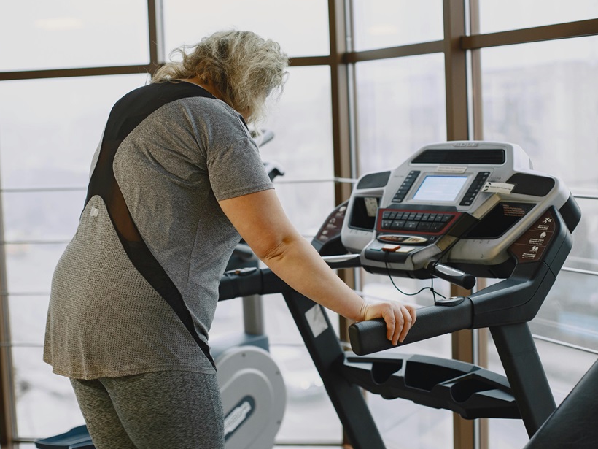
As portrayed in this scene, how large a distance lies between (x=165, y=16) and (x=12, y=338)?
1924 mm

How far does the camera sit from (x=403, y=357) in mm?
2092

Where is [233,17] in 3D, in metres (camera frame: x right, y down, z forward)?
(-0.33, -1.04, 3.73)

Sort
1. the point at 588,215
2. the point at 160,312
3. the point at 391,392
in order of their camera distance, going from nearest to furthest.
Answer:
the point at 160,312 → the point at 391,392 → the point at 588,215

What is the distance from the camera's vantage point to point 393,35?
131 inches

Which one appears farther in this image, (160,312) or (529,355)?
(529,355)

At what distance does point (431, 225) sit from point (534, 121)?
1.15 m

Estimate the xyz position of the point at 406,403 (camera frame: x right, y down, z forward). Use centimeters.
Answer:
(51, 85, 348)

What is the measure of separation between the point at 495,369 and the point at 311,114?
5.11 feet

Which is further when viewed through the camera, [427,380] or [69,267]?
[427,380]

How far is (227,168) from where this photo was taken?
142 centimetres

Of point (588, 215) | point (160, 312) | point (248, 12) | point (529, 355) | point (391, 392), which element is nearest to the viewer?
point (160, 312)

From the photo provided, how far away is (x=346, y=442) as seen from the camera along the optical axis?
12.2 ft

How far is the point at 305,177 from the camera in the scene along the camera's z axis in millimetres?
3761

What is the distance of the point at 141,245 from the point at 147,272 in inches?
2.1

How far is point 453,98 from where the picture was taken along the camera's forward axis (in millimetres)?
2931

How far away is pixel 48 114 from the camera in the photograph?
3.92m

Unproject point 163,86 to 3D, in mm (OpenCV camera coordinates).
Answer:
(-275, -281, 1504)

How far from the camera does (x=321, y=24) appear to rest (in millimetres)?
3601

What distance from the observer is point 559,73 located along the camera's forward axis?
105 inches

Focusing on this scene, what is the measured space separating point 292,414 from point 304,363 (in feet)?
0.92

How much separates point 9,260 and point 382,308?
3.06 meters

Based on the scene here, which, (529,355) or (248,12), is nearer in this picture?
(529,355)
